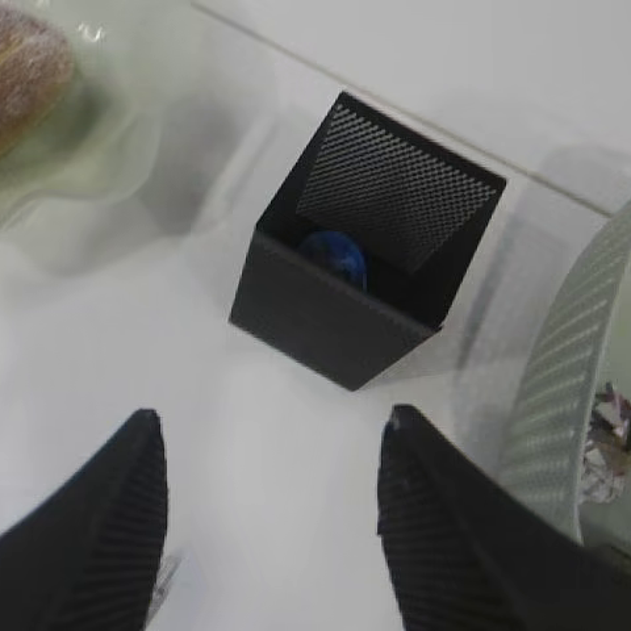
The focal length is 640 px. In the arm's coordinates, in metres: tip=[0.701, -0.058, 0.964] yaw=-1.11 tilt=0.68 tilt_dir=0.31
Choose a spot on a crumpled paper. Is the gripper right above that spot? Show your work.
Crumpled paper: pixel (611, 442)
Going straight down, the gripper lands at: (217, 441)
Gap right in the picture ≈ 0.180 m
Gap up in the picture ≈ -0.001 m
Picture right, in the arm's axes = (cos(yaw), sin(yaw)) = (cos(-1.11), sin(-1.11)) = (0.445, -0.896)
Picture up, in the arm's axes = (-sin(yaw), cos(yaw)) = (0.896, 0.445)
Move = gap right × picture right + gap up × picture up = 0.180 × (0.445, -0.896) + (-0.001) × (0.896, 0.445) = (0.079, -0.162) m
Target = tip + move = (0.701, -0.058) + (0.079, -0.162) = (0.780, -0.220) m
Length of the move = √(0.079² + (-0.162)²) = 0.180 m
Lined up (within 0.02 m)? 0.180 ≥ 0.02, so no
